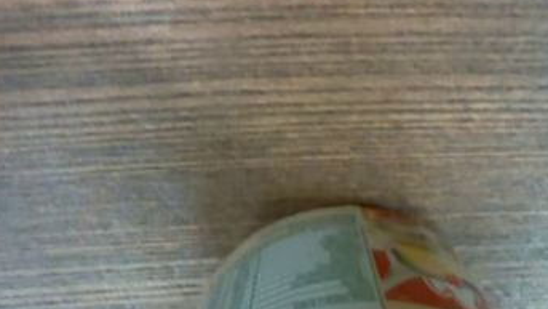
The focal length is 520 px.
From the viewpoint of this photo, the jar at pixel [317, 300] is 8.0 centimetres away.
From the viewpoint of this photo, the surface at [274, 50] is 10.7 centimetres away.
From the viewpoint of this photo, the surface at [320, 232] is 10.1 centimetres away.
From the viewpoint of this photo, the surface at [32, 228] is 12.1 centimetres away.
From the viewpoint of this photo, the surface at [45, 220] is 12.0 centimetres away.
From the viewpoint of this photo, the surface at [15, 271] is 12.4 centimetres away.
